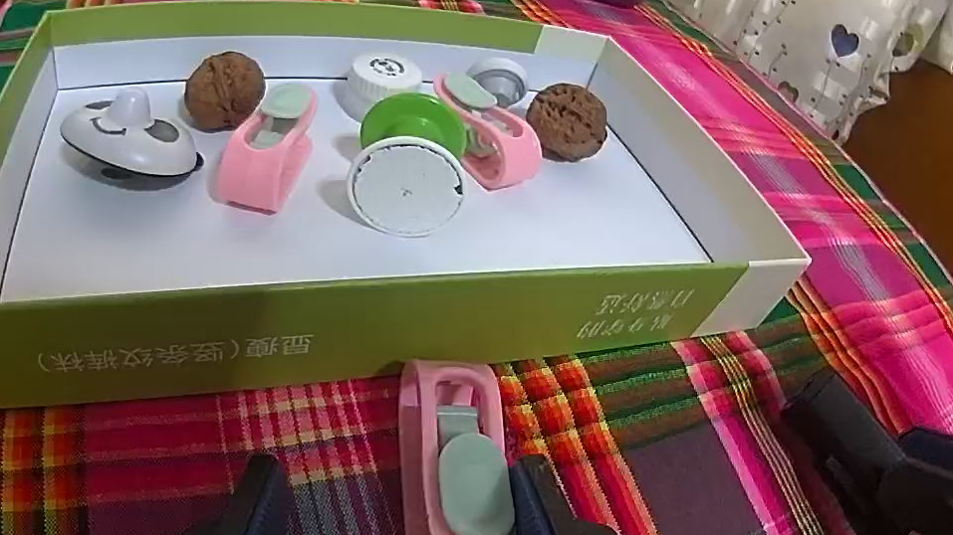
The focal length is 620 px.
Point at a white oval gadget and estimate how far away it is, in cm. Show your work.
Pixel: (405, 184)
Endpoints: (349, 177), (463, 196)
Apparent span = sqrt((463 - 349)**2 + (196 - 177)**2) = 116 px
Real span ~ 3.2 cm
Distance from the camera = focal length * real span / apparent span = 620 * 3.2 / 116 = 17.1 cm
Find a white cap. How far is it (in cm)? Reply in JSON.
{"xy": [377, 77], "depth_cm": 20.8}
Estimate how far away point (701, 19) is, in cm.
62.3
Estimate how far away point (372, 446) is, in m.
0.14
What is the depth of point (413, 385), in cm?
12.9
